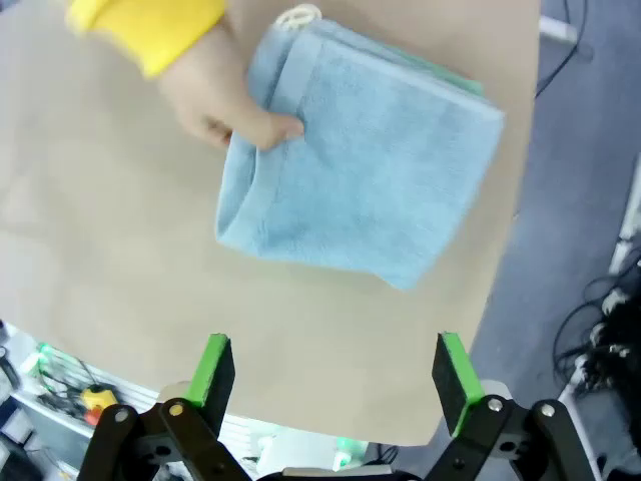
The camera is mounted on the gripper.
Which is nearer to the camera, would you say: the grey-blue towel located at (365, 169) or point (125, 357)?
The grey-blue towel located at (365, 169)
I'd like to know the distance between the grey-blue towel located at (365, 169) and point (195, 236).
Roughly 21.0 centimetres
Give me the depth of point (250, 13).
Roughly 28.3 centimetres
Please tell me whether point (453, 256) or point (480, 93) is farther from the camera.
Point (453, 256)
